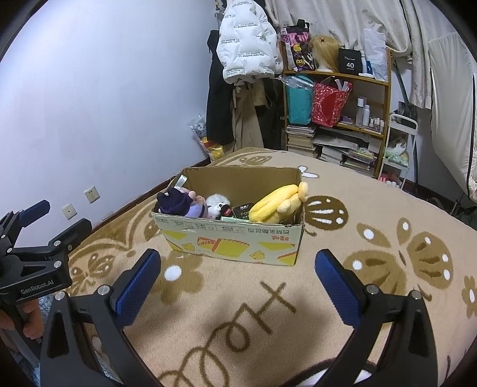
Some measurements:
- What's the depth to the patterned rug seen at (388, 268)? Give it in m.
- The camera is 0.241 m from the patterned rug seen at (388, 268).
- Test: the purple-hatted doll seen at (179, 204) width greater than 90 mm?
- no
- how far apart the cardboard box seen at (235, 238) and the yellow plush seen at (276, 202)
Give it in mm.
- ~82 mm
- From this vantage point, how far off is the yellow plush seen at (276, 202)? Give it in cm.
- Estimated at 23.8 cm.
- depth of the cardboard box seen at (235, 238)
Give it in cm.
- The camera is 27.0 cm from the cardboard box seen at (235, 238).
